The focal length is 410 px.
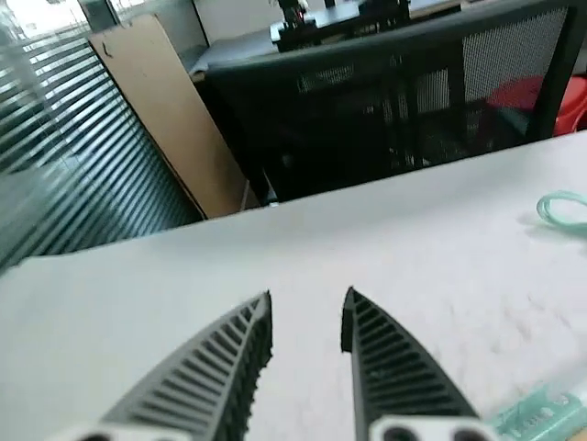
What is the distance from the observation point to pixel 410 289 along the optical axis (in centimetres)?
39.5

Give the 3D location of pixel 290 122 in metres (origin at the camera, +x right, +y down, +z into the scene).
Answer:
(-0.006, -0.137, 0.570)

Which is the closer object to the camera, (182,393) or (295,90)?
(182,393)

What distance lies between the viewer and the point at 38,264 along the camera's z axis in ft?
2.25

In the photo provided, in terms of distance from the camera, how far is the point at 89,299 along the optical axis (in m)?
0.55

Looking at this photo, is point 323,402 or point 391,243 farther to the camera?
point 391,243

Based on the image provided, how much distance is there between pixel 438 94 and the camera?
1.779ft

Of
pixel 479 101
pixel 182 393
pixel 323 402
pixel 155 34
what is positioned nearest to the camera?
pixel 182 393

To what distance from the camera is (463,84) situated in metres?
0.53

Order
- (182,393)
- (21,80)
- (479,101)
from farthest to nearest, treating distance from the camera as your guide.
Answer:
(21,80) → (479,101) → (182,393)

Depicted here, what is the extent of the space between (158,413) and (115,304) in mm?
488

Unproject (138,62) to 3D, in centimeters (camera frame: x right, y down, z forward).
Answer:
(-38.4, -39.2, 101.9)

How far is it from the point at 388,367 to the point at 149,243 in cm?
57.5

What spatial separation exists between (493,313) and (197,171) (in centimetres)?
98.1

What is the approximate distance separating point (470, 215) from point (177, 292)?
1.149 ft

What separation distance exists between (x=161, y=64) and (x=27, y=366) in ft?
2.82

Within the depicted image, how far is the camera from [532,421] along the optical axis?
0.27 meters

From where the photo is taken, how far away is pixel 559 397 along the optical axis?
0.922 ft

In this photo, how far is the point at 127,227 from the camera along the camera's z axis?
99.5 cm

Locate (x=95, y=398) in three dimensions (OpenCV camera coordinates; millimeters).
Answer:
(-193, 171, 404)

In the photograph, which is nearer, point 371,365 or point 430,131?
point 371,365

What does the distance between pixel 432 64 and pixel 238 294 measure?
35.5 cm

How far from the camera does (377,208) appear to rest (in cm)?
51.5
